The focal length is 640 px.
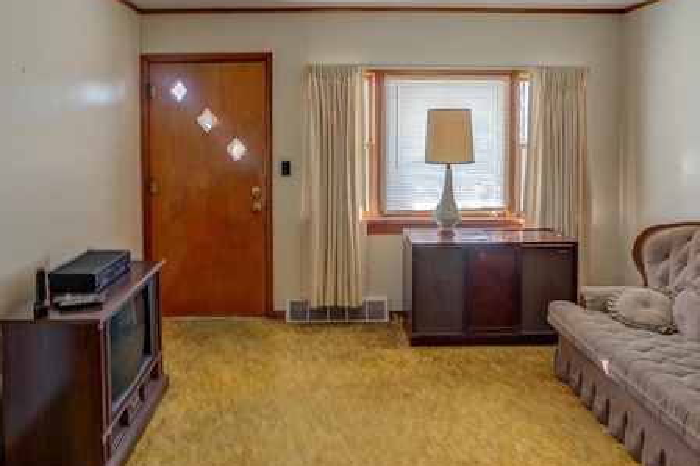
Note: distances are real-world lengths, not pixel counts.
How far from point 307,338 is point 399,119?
1.80 metres

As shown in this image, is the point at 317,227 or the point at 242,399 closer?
the point at 242,399

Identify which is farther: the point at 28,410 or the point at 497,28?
the point at 497,28

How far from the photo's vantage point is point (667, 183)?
14.5 ft

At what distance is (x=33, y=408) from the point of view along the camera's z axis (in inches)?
99.3

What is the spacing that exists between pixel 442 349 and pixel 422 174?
1.41 meters

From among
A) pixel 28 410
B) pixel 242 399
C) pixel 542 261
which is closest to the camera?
pixel 28 410

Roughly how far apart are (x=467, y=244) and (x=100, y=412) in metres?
2.62

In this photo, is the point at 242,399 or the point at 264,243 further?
the point at 264,243

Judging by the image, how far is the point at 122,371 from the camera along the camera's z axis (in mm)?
2880

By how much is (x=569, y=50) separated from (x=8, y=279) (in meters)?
4.10

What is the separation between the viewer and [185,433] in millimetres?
3101

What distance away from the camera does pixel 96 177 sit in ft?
12.8

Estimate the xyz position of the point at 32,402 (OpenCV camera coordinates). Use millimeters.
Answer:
(-1254, 668, 2519)

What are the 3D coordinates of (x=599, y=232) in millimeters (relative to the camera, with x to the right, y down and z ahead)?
(1942, -8, 5036)

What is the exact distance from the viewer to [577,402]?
11.3 feet

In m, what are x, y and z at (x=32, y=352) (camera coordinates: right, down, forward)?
(-1.25, 0.47, 2.50)

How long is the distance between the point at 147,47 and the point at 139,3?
362mm

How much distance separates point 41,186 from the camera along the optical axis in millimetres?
3115

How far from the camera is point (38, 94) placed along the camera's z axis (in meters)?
3.07

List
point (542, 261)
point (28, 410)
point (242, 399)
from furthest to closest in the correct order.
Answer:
point (542, 261) → point (242, 399) → point (28, 410)

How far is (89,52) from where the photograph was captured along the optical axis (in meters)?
3.77

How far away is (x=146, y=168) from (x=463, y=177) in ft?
8.01
